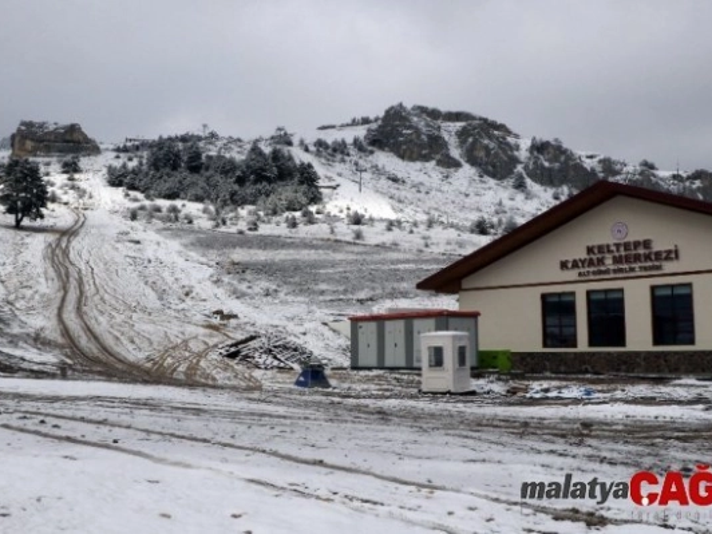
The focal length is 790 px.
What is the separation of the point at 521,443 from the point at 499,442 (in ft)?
1.16

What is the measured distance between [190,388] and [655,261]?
58.8 ft

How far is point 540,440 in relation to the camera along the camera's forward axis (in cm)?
1327

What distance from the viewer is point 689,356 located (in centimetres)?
2918

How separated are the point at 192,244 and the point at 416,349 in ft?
105

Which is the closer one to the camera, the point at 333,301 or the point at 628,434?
the point at 628,434

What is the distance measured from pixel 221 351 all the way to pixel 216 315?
26.2 feet

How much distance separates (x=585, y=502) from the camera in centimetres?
843

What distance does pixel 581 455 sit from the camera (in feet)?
38.0

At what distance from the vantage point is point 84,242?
2370 inches

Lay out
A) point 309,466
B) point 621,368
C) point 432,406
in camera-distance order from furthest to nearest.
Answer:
point 621,368 → point 432,406 → point 309,466

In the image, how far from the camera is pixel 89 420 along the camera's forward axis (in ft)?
47.0

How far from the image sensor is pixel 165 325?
40.6 m

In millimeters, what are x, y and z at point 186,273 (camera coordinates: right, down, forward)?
(-11261, 446, 52196)

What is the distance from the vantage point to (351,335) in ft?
119

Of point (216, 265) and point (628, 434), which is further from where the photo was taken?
point (216, 265)

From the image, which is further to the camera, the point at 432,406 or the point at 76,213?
the point at 76,213

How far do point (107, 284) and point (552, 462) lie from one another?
4170cm

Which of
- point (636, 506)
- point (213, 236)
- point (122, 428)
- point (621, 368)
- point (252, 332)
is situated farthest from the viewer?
point (213, 236)

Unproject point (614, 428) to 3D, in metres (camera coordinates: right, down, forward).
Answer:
(4.96, 3.11, 15.30)

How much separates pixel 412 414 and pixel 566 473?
27.5ft

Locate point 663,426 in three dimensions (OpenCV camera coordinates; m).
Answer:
(6.08, 3.15, 15.82)

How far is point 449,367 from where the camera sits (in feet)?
82.0
